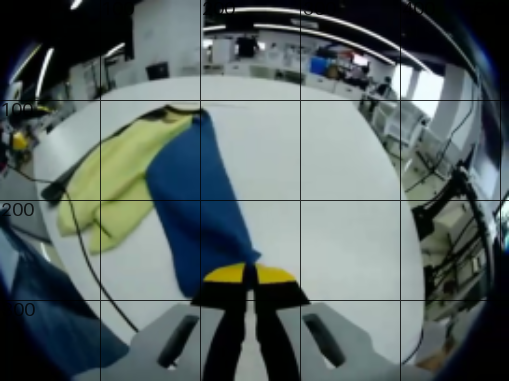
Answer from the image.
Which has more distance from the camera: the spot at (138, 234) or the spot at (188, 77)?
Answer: The spot at (188, 77).
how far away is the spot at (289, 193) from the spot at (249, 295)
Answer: Approximately 14.9 centimeters.
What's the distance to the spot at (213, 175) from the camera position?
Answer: Approximately 24.0 centimeters.
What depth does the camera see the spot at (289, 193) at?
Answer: Approximately 23.9 centimeters.
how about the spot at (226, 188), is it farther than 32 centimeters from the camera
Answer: Nope.
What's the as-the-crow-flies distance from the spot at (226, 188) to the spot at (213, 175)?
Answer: Approximately 3.1 centimeters.
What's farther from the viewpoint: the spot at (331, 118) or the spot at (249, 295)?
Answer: The spot at (331, 118).
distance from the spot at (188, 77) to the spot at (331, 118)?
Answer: Approximately 101.2 centimeters.
